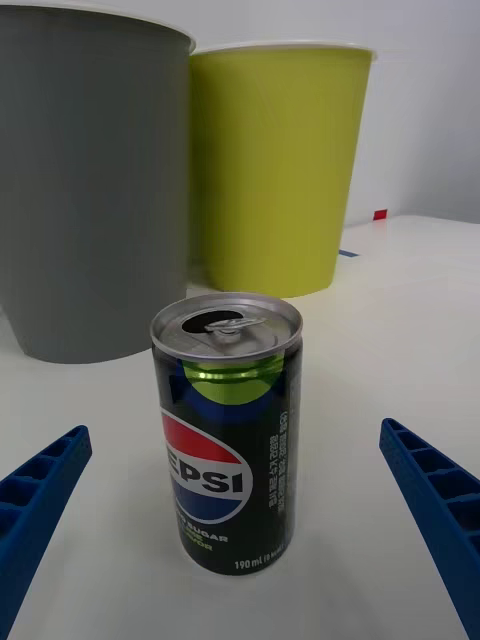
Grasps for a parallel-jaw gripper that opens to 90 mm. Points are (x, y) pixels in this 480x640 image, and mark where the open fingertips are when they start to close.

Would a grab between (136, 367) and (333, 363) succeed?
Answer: Yes

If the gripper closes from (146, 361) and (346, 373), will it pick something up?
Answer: Yes

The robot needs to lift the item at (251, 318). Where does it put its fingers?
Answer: [[134, 397], [330, 382]]

